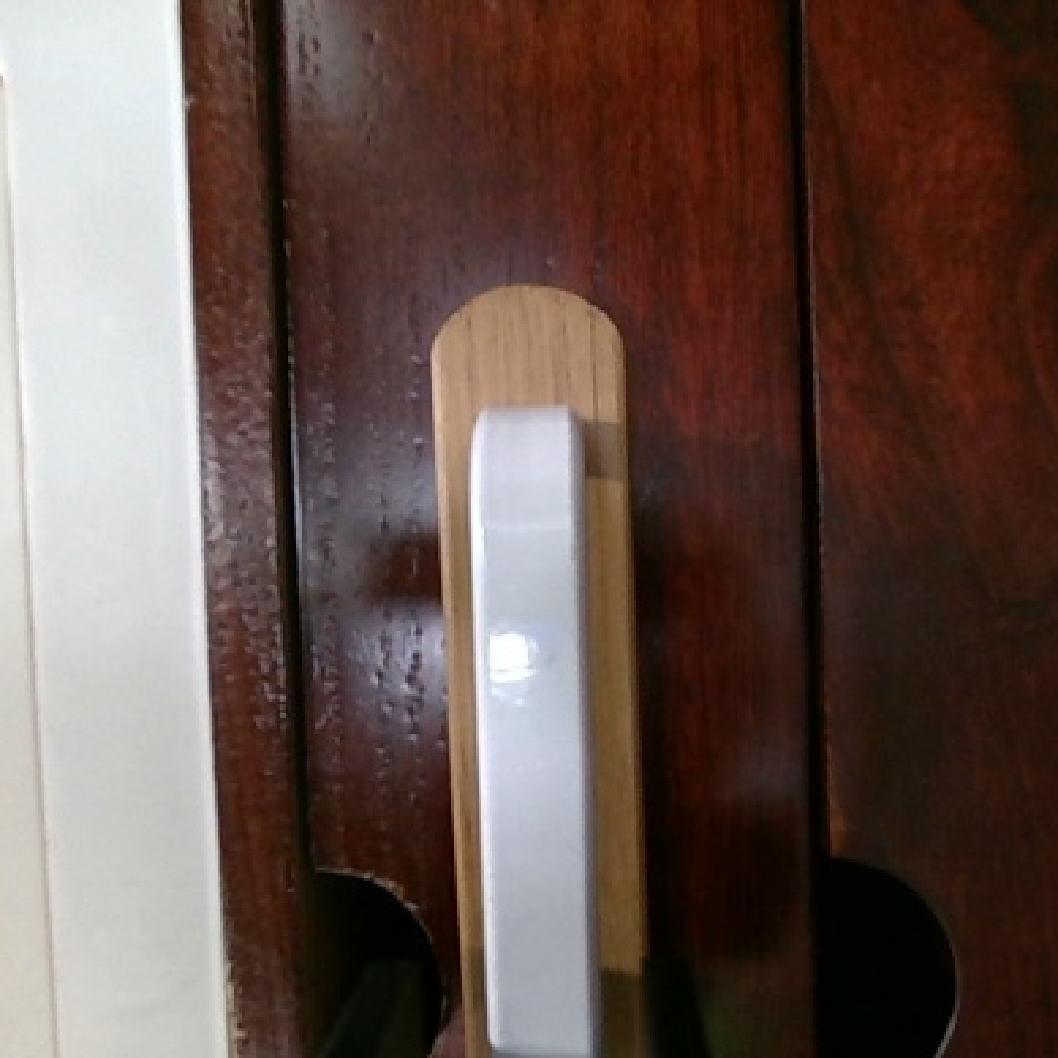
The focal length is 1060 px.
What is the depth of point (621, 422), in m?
0.158
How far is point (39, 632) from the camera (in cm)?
16.7
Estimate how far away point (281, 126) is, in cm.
16.0
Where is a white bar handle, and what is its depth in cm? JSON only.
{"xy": [534, 828], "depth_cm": 13.4}
